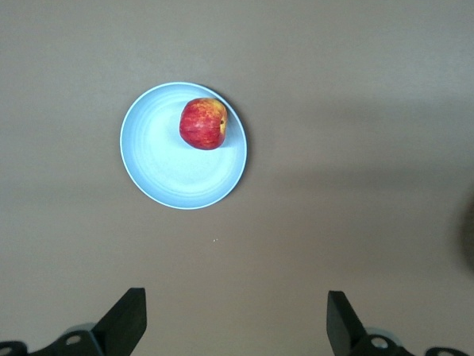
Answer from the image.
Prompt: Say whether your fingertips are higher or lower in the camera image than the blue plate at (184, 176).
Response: Lower.

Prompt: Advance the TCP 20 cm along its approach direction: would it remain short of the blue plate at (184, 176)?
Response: Yes.

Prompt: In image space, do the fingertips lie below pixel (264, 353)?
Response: No.

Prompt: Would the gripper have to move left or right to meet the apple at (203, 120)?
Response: Left.

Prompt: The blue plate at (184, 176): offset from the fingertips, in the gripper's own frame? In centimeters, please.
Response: Left: 11.0 cm; up: 5.6 cm; forward: 35.5 cm.

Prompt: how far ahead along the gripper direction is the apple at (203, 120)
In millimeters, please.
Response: 266 mm.

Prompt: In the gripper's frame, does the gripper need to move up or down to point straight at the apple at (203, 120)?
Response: Up.

